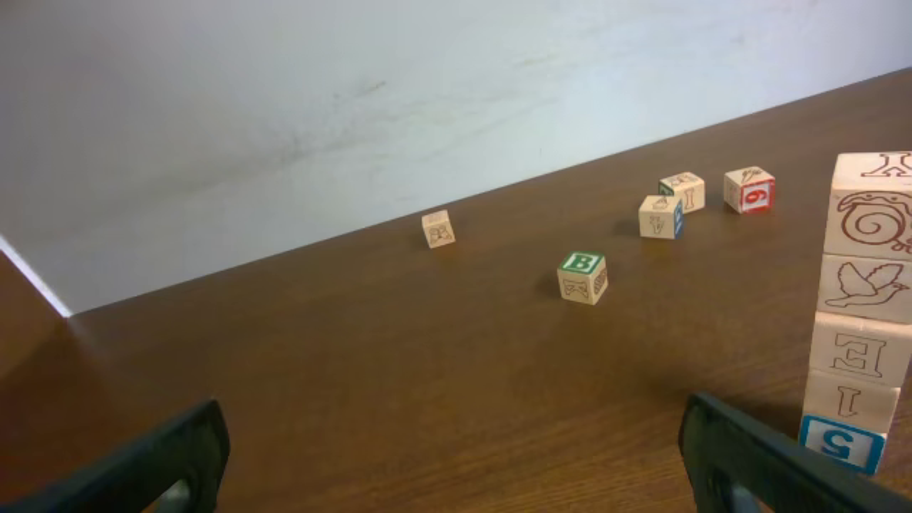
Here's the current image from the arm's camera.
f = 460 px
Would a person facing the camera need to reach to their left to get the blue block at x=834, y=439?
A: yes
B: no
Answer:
A
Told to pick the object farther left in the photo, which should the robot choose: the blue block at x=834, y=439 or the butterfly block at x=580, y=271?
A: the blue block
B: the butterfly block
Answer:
B
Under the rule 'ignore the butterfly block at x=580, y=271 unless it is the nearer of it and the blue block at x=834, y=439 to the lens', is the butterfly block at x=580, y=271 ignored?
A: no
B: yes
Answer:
B
